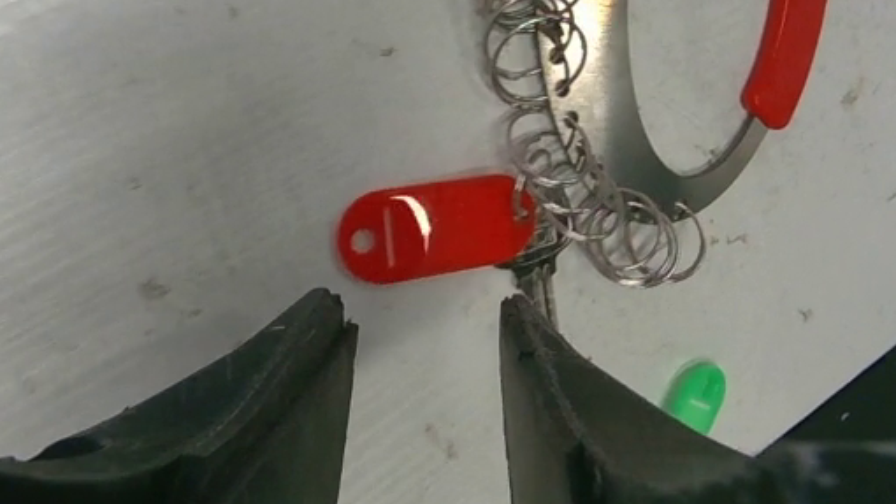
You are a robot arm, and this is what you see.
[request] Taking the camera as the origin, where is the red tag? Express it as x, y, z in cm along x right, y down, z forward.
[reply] (-0.3, 0.2, 17.7)
